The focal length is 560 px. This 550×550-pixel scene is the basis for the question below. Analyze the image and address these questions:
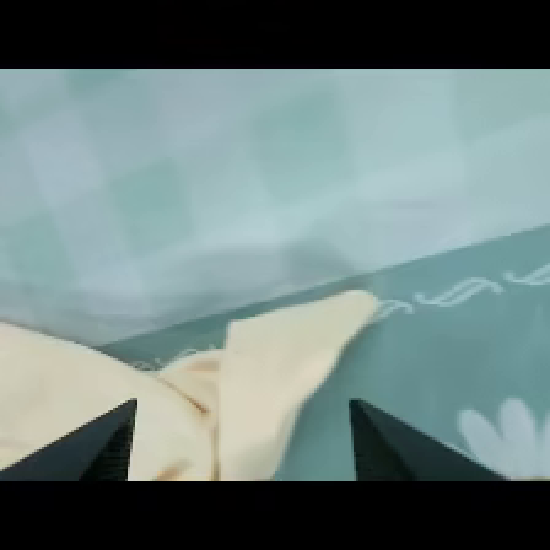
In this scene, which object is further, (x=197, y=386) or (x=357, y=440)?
(x=197, y=386)

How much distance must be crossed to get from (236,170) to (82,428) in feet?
0.481

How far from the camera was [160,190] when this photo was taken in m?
0.282

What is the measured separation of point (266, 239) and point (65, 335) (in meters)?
0.145

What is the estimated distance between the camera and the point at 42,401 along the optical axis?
34.6 cm

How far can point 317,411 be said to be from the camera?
0.950ft

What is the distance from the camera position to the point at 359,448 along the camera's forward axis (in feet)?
0.606

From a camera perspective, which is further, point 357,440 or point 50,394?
point 50,394

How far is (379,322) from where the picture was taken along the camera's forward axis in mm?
262

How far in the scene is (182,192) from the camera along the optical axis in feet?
0.913

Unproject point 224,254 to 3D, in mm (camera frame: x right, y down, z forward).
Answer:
(-7, -26, 282)

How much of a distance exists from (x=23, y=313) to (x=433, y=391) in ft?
0.788

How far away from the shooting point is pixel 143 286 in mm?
306

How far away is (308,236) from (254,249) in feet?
0.092

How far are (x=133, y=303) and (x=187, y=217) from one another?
6.1 centimetres

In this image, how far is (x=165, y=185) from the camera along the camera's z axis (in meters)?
0.280

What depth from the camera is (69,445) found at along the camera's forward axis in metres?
0.151

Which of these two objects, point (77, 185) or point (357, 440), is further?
point (77, 185)

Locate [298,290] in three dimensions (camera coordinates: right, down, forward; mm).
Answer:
(29, -7, 275)

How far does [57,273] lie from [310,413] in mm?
164

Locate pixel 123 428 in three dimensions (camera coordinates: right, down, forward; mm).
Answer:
(-36, 38, 176)
